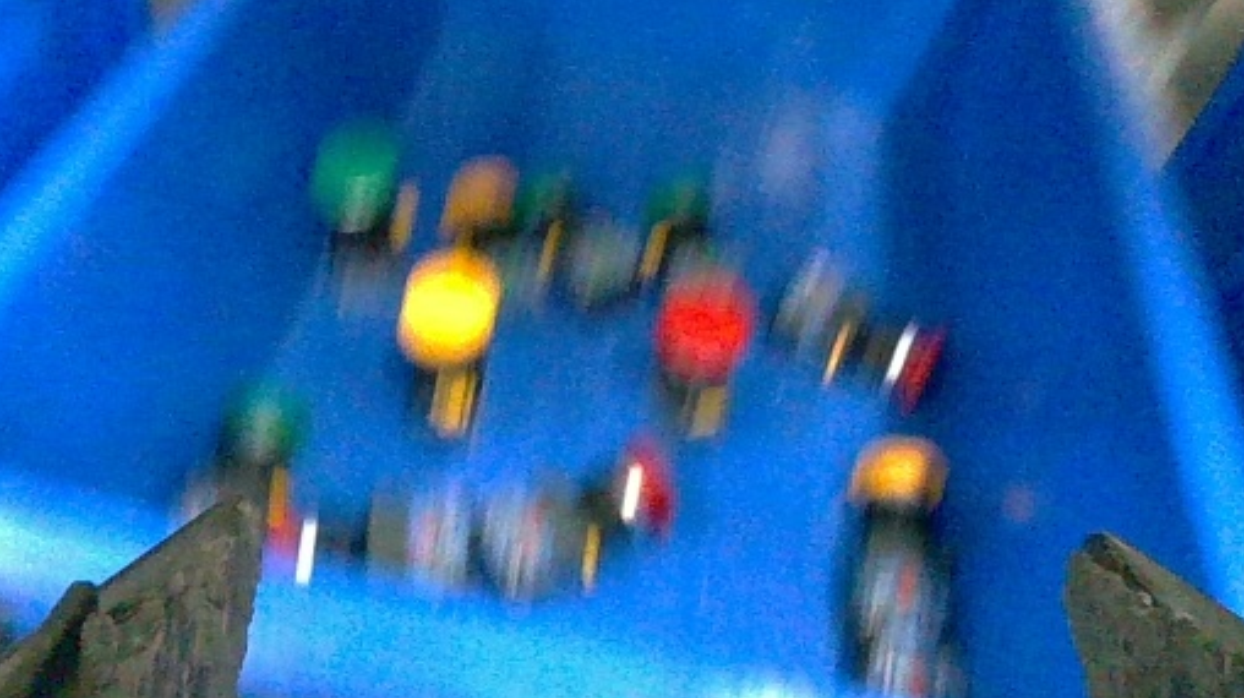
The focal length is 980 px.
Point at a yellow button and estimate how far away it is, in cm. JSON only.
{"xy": [454, 287], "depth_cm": 40.3}
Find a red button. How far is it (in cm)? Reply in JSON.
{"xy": [708, 312], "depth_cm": 42.8}
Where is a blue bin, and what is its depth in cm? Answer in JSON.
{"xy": [468, 28], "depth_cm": 63.8}
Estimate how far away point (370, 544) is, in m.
0.357
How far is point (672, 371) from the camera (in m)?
0.428
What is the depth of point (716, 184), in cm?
56.1
